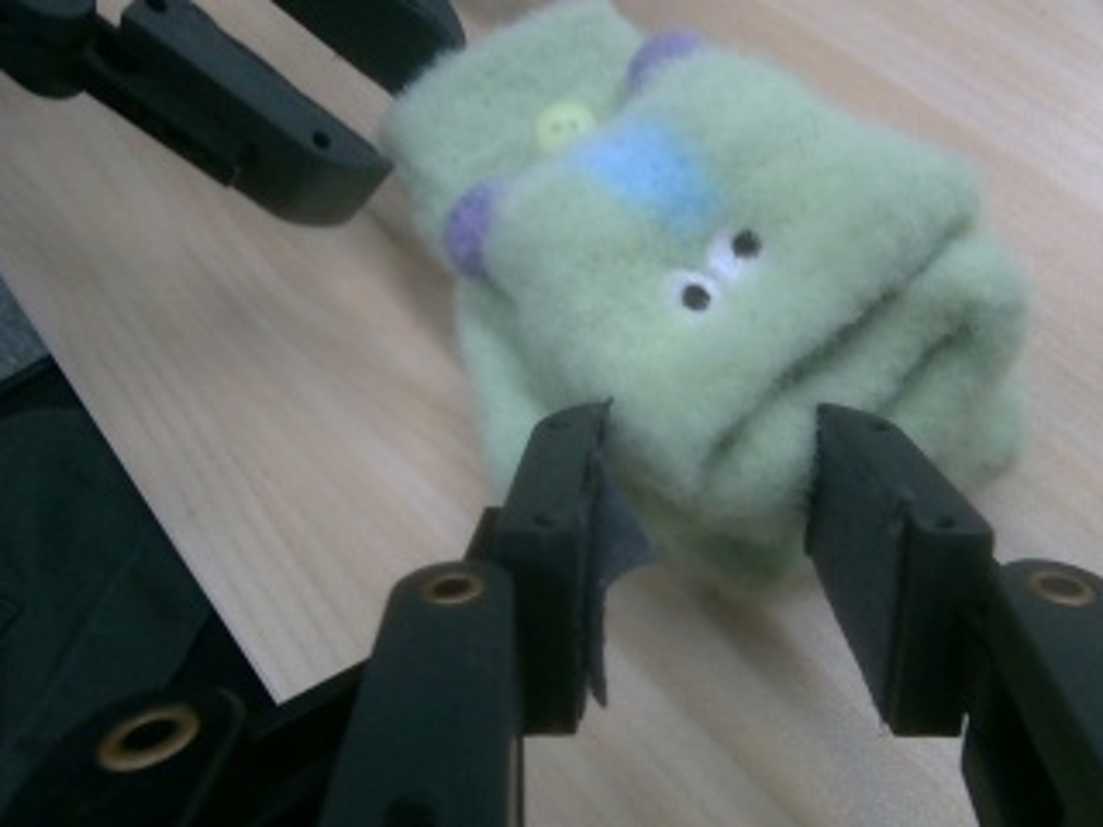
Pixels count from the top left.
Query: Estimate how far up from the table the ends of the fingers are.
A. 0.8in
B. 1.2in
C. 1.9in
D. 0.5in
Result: B. 1.2in
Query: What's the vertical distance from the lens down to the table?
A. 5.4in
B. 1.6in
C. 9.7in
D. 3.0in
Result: A. 5.4in
